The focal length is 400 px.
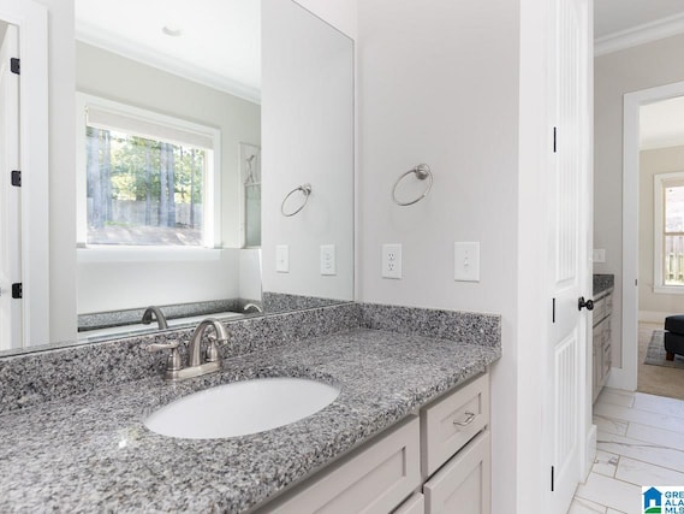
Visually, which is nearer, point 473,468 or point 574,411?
point 473,468

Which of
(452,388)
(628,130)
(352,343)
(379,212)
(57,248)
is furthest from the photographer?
(628,130)

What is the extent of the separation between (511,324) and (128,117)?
1.22 metres

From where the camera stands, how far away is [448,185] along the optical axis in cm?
137

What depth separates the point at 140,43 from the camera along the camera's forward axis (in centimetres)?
98

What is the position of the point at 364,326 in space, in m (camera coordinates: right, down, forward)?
(0.09, 0.28, 1.59)

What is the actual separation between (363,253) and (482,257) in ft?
1.58

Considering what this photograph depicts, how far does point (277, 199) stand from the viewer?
1414mm

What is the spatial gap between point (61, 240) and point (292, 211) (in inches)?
30.8

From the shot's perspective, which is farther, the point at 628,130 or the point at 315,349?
the point at 628,130

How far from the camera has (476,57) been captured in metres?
1.31

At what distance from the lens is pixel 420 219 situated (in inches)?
56.7

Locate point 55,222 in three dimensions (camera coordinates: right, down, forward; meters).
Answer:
(-0.62, -0.08, 0.84)

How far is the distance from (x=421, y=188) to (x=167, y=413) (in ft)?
3.47

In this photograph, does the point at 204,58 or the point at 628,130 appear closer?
the point at 204,58

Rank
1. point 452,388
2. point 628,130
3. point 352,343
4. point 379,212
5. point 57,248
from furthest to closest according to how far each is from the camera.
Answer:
point 628,130, point 379,212, point 352,343, point 452,388, point 57,248

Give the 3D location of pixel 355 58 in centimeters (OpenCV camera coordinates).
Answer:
(5, -80, 161)

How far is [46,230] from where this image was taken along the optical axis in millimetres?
829

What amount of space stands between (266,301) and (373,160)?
690 mm

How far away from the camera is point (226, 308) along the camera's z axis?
3.89ft

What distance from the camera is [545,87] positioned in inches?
49.8

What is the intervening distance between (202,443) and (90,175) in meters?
0.66

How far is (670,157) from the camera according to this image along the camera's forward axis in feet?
20.0
